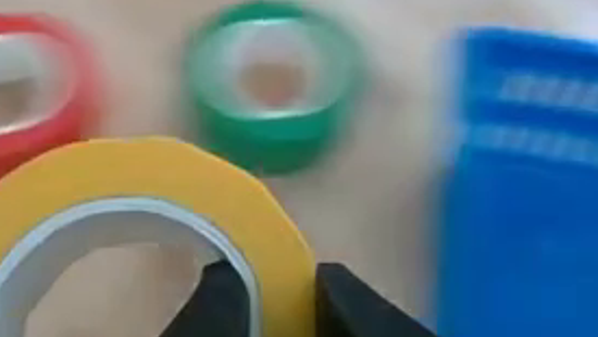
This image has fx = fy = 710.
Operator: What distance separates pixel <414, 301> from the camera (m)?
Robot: 0.240
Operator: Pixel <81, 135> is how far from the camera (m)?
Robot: 0.250
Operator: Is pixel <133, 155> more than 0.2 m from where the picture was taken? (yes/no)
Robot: no
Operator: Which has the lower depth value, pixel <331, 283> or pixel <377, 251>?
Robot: pixel <331, 283>
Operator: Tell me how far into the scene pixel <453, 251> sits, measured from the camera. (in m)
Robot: 0.246
